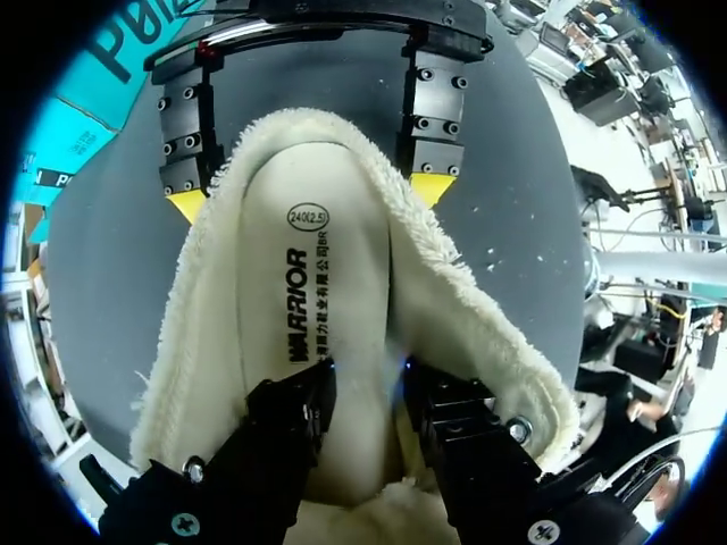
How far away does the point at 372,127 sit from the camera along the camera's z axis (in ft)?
0.381

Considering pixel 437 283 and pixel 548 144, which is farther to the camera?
pixel 548 144

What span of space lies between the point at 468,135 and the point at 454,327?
120mm

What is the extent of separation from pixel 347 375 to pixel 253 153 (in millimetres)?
103

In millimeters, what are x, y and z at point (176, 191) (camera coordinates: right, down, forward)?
(-73, -33, 64)

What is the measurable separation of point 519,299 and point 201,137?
183 millimetres

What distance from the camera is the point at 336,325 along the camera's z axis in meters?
0.102

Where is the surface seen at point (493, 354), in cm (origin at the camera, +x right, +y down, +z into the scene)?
(4.1, 2.5, 6.9)

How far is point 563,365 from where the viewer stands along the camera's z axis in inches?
5.65

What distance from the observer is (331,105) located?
0.113m

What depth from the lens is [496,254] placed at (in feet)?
0.421

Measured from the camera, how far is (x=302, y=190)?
0.093 metres

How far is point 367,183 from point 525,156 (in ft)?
0.417

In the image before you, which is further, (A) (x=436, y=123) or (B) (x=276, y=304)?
(B) (x=276, y=304)

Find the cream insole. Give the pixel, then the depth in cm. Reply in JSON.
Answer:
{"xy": [308, 308], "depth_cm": 10.0}

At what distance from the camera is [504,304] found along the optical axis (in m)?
0.131

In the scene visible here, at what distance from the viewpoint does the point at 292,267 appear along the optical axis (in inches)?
3.83

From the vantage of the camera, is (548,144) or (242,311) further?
(548,144)
